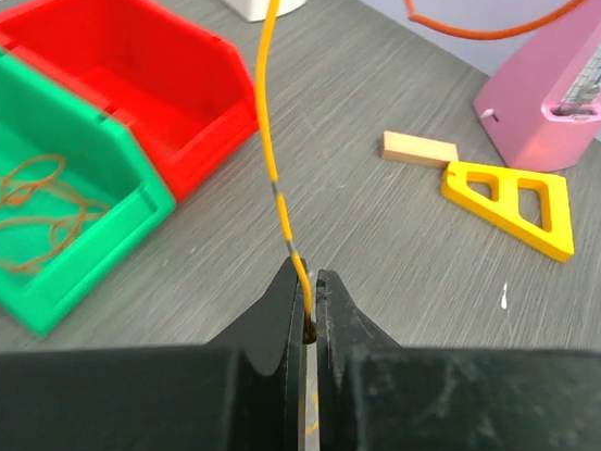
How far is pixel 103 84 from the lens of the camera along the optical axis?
431 millimetres

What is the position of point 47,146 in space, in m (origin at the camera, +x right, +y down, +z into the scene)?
(-0.191, -0.060, 0.362)

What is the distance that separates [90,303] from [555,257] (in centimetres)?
38.5

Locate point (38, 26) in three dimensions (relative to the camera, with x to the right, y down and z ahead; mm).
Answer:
(-200, -152, 365)

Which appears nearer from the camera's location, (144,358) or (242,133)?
(144,358)

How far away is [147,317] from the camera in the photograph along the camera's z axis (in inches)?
12.67

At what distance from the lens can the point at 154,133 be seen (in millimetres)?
411

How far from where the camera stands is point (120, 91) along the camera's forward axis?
1.411ft

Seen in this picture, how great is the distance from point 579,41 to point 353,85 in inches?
8.47

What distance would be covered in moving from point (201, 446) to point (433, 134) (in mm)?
482

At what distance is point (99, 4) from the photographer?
0.400 meters

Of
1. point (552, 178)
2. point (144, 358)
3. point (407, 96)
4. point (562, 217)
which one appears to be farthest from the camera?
point (407, 96)

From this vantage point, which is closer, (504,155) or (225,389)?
(225,389)

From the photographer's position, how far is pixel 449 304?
1.217 ft

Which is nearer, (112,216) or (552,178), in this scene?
(112,216)

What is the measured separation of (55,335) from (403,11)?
0.535m

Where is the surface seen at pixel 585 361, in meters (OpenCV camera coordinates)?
(0.021, 0.010, 0.033)

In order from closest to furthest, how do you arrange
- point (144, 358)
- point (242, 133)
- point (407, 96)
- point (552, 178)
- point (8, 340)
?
point (144, 358)
point (8, 340)
point (242, 133)
point (552, 178)
point (407, 96)

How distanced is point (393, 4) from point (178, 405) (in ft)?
2.133

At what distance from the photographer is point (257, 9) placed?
0.521m

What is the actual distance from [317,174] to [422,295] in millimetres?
139

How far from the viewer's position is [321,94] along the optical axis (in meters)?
0.483

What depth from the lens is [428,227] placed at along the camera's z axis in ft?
1.347
